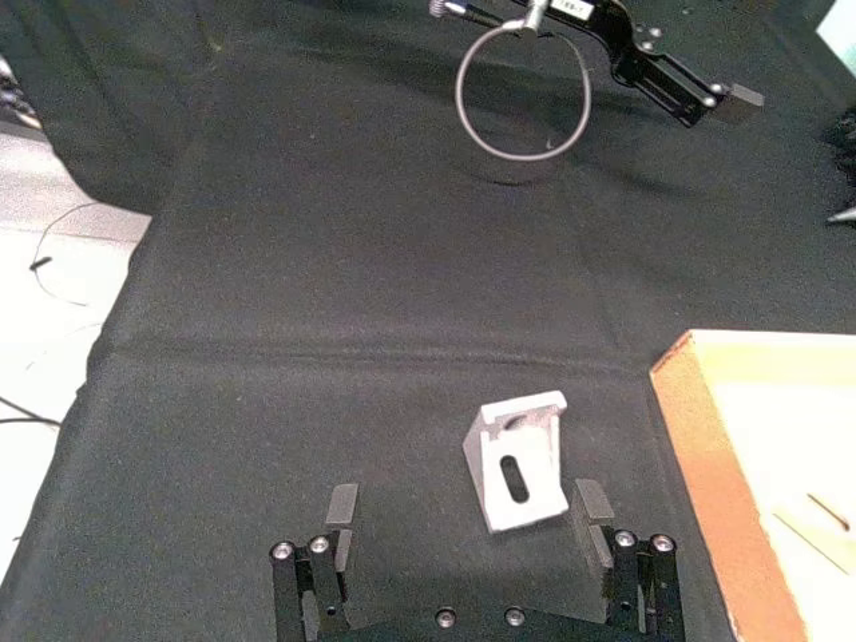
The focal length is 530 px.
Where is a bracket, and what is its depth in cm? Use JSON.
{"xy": [520, 462], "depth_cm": 22.9}
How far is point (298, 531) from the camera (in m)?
0.205
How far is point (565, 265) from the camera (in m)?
0.310
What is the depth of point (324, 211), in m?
0.303
